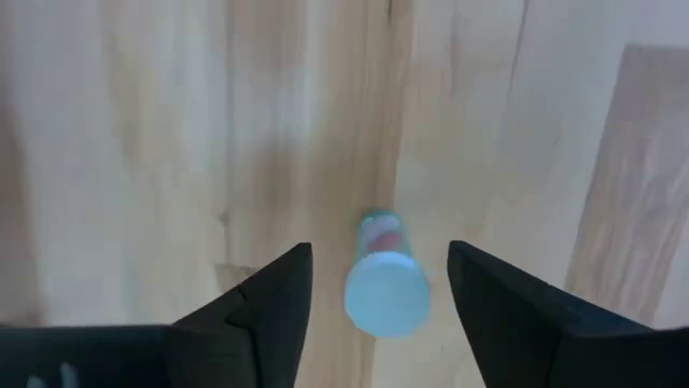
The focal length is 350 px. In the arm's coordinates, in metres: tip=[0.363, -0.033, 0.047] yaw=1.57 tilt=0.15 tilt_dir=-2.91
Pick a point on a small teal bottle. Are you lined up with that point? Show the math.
Small teal bottle: pixel (383, 282)
Spot straight below the gripper: (380, 258)
Error right in the image ≈ 0.000 m
Error up in the image ≈ -0.004 m
Image right, in the arm's axes = (cos(yaw), sin(yaw)) = (cos(1.57), sin(1.57)) = (0.001, 1.000)
Image up, in the arm's axes = (-sin(yaw), cos(yaw)) = (-1.000, 0.001)
Move = error right · image right + error up · image up = 0.000 · (0.001, 1.000) + (-0.004) · (-1.000, 0.001) = (0.004, 0.000) m
Target = tip + move = (0.363, -0.033) + (0.004, 0.000) = (0.367, -0.033) m
Length of the move = √(0.004² + 0.000²) = 0.004 m
Lined up (within 0.02 m)? 0.004 < 0.02, so yes
